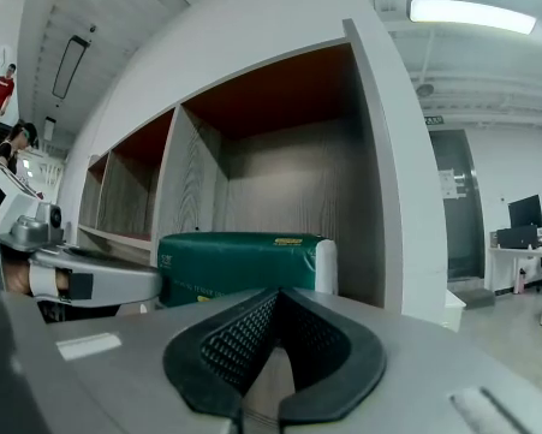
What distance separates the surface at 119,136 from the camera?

70.0 centimeters.

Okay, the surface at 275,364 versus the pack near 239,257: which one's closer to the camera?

The pack near 239,257.

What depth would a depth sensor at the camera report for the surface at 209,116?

26.6 centimeters.

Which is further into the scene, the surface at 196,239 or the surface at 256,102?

The surface at 256,102.

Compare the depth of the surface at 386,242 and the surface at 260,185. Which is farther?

The surface at 260,185.

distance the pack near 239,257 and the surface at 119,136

100.7 centimeters.

